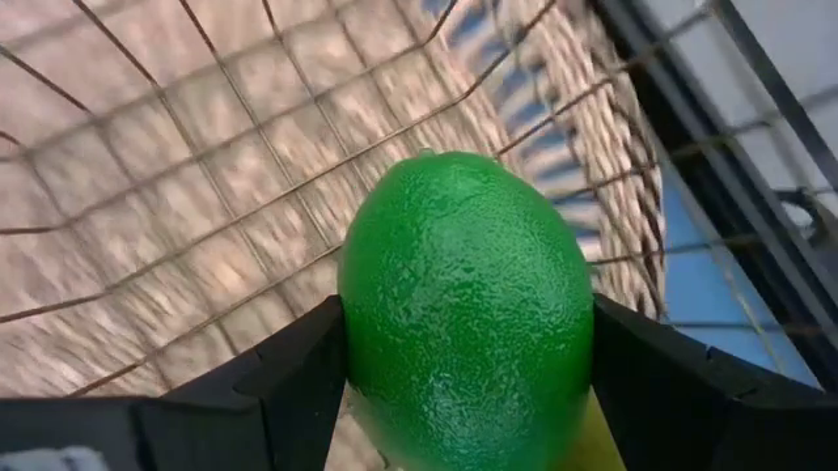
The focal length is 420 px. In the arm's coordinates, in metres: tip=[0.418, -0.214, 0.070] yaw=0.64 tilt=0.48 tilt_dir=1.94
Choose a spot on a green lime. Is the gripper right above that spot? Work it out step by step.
Green lime: at (466, 301)
Going straight down, the gripper lands at: (461, 309)
Offset right in the image ≈ -0.006 m
Offset up in the image ≈ 0.003 m
Image right, in the arm's axes = (cos(yaw), sin(yaw)) = (cos(0.64), sin(0.64)) = (0.802, 0.597)
Image up, in the arm's axes = (-sin(yaw), cos(yaw)) = (-0.597, 0.802)
Move = offset right · image right + offset up · image up = -0.006 · (0.802, 0.597) + 0.003 · (-0.597, 0.802) = (-0.007, -0.001) m
Goal = tip + move = (0.418, -0.214) + (-0.007, -0.001) = (0.411, -0.215) m
Length of the move = √((-0.007)² + (-0.001)²) = 0.007 m
Lined up (within 0.02 m)? 0.007 < 0.02, so yes
